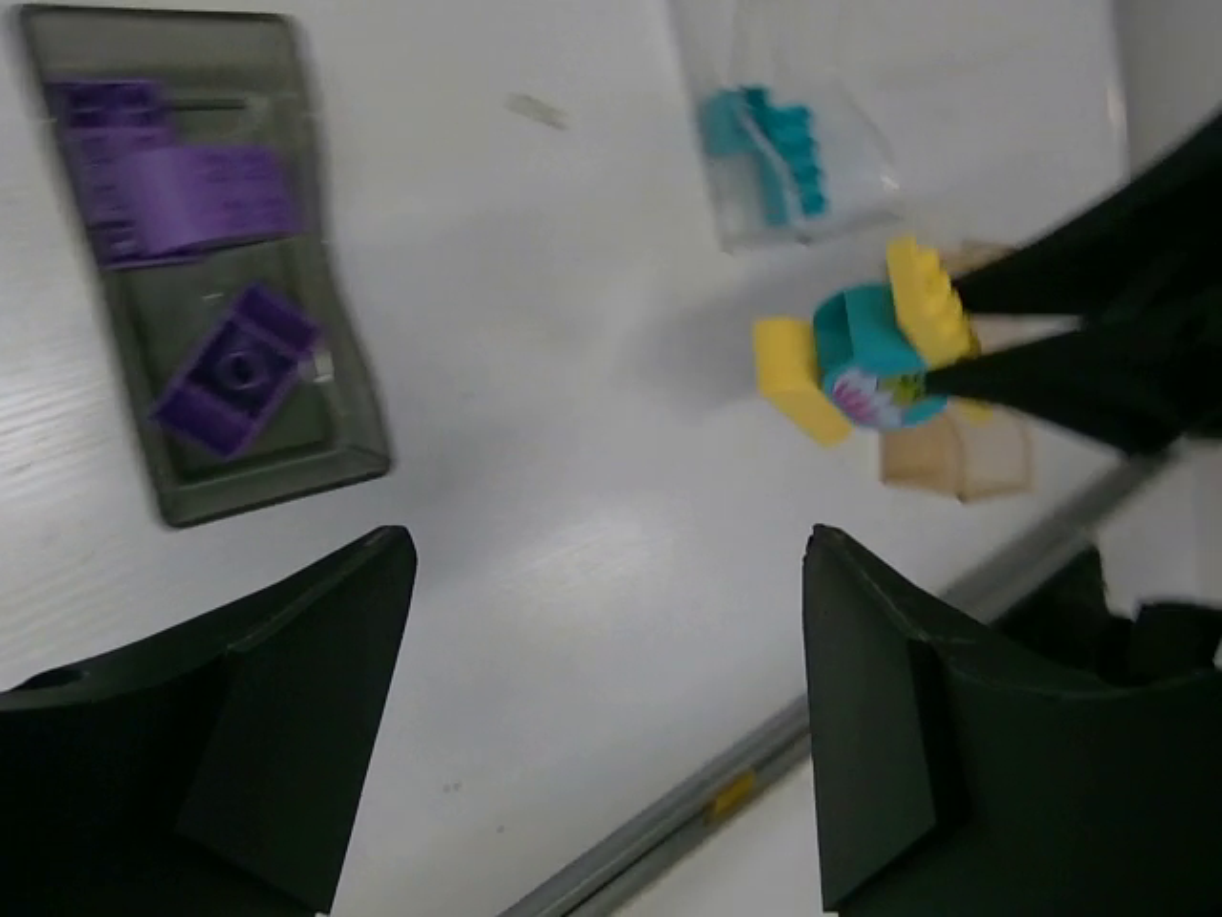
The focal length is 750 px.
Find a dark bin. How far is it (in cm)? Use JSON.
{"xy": [270, 461], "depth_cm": 31.6}
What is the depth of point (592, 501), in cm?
40.1
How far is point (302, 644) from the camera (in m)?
0.098
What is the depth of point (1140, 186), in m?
0.237
